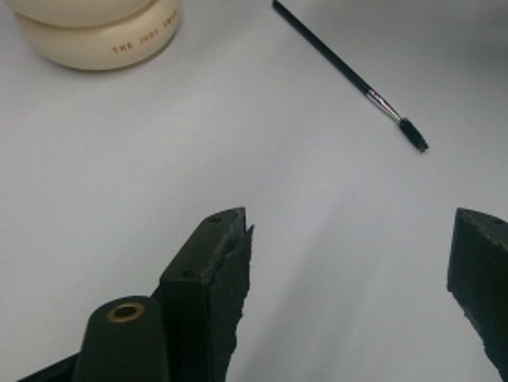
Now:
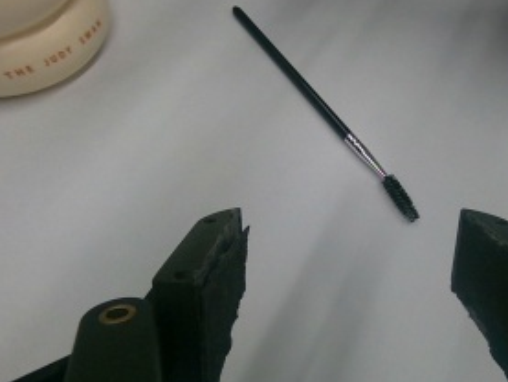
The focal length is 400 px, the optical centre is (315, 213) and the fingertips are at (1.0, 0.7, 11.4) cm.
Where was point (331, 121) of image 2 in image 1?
[355, 81]
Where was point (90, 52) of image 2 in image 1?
[168, 35]
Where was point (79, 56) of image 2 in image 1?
[160, 37]
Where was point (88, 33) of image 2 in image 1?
[169, 19]
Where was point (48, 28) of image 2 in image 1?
[143, 14]
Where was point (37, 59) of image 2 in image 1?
[133, 39]
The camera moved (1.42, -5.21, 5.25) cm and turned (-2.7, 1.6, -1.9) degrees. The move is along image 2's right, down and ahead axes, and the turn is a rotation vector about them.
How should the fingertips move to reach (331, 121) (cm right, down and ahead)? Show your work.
Match in image 1: (355, 81)
Lens distortion: small
Corrected for the turn = (355, 81) rotated by (2.7, -1.6, 1.9) degrees = (349, 61)
Shift in y = 61 - 121 = -60 px
Pixels from centre = 61 - 213 = -152 px
Depth = (focal length · move down - pixels from centre · move ahead) / shift = (400 · (-5.21) - (-152) · 5.25) / (-60) = (-2084 - (-798)) / (-60) = -1286 / (-60) = 21.4 cm
Right of the camera = (x - centre x) · depth / focal length = (331 - 315) · 21.4 / 400 = 0.9 cm
Down from the camera = (y - centre y) · depth / focal length = (121 - 213) · 21.4 / 400 = -4.9 cm
Offset = (right, down, depth) - fingertips = (0.9, -4.9, 21.4) - (1.0, 0.7, 11.4) = (-0.1, -5.6, 10.0) cm
Between the fingers? no
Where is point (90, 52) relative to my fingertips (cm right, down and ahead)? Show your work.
Match in image 1: (168, 35)
Lens distortion: small
Corrected for the turn = (168, 35) rotated by (2.7, -1.6, 1.9) degrees = (158, 5)
Shift in x = 158 - 90 = 68 px
Pixels from centre = 158 - 315 = -157 px
Depth = (focal length · move right - pixels from centre · move ahead) / shift = (400 · 1.42 - (-157) · 5.25) / 68 = (568 - (-824.25)) / 68 = 1392.25 / 68 = 20.5 cm
Right of the camera ≈ -11.7 cm
Down from the camera ≈ -8.3 cm
Offset = (right, down, depth) - fingertips = (-11.7, -8.3, 20.5) - (1.0, 0.7, 11.4) = (-12.7, -9.0, 9.1) cm
Between the fingers? no
